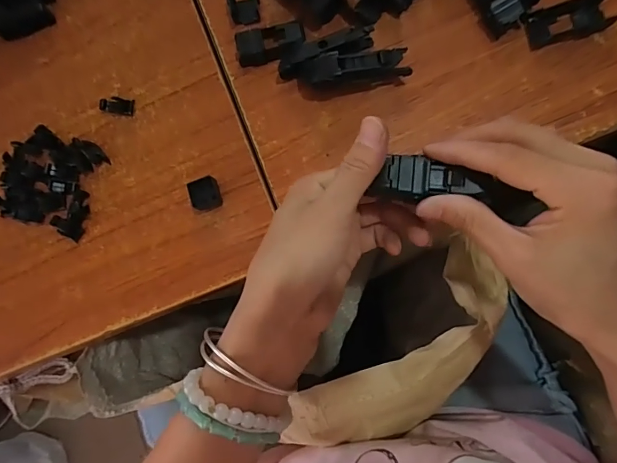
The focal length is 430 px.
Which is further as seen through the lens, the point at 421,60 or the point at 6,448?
the point at 6,448

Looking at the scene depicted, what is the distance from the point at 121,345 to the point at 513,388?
0.365m

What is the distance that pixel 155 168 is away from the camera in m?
0.328

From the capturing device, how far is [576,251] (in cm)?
18.0

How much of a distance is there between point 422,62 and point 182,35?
0.190 m

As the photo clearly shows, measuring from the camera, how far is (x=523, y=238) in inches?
7.68

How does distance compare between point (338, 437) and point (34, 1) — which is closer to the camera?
point (338, 437)

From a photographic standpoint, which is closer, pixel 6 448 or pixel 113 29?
pixel 113 29

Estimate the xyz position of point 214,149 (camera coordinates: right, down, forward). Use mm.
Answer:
(-72, -63, 326)

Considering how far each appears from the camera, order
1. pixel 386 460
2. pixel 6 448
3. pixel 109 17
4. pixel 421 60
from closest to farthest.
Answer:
pixel 386 460 < pixel 421 60 < pixel 109 17 < pixel 6 448

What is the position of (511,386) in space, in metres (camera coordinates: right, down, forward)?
(0.187, 0.143, 0.392)

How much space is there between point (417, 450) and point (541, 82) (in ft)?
0.885

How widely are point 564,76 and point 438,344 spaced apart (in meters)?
0.210

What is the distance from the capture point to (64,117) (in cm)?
34.2

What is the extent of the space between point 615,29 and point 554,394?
30.4 centimetres

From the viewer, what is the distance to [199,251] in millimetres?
321

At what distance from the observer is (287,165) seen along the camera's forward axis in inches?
12.48

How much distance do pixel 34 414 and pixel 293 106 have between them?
2.121 ft

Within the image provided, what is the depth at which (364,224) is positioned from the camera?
0.261 metres

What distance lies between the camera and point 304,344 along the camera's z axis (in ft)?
0.718

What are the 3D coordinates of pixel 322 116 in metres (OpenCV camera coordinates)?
(0.011, -0.086, 0.319)

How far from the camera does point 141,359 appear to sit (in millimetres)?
434

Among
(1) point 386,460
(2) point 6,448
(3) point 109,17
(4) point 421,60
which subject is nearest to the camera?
(1) point 386,460
